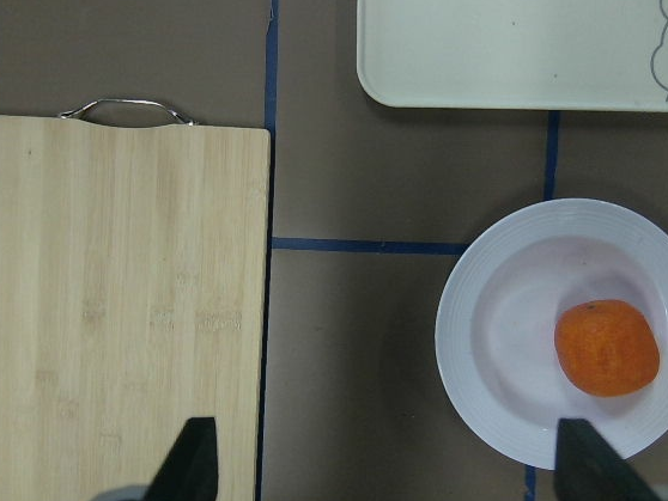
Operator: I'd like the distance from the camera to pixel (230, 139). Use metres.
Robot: 0.462 metres from the camera.
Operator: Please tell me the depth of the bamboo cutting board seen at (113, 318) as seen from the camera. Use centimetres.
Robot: Approximately 46.9 centimetres.
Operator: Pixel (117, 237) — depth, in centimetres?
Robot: Approximately 46.6 centimetres.
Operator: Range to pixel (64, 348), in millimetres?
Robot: 471 millimetres or so.
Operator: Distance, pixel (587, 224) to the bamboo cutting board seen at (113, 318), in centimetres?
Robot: About 40.0 centimetres apart.
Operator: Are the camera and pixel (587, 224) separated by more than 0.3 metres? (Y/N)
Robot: Y
